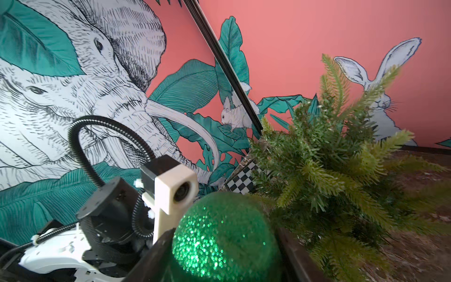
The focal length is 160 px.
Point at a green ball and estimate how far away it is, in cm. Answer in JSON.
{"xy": [224, 243], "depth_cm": 6.5}
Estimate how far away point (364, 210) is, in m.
0.170
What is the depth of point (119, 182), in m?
0.190
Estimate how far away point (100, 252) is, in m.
0.173
